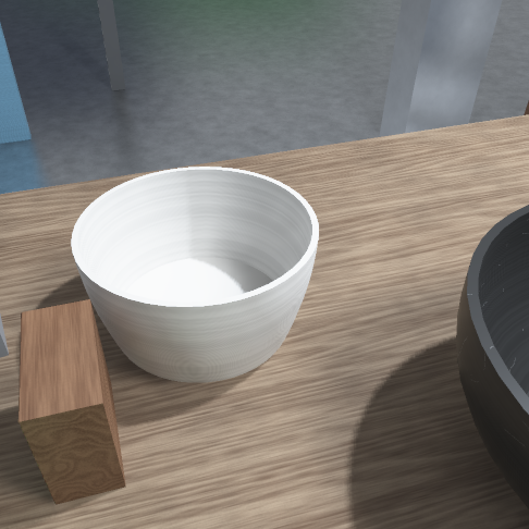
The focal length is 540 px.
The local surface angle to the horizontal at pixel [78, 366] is 0 deg.
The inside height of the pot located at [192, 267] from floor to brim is 0.066m.
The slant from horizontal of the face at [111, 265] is 78 deg.
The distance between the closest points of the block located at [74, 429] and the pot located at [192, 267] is 0.007m.
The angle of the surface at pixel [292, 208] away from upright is 4 deg.
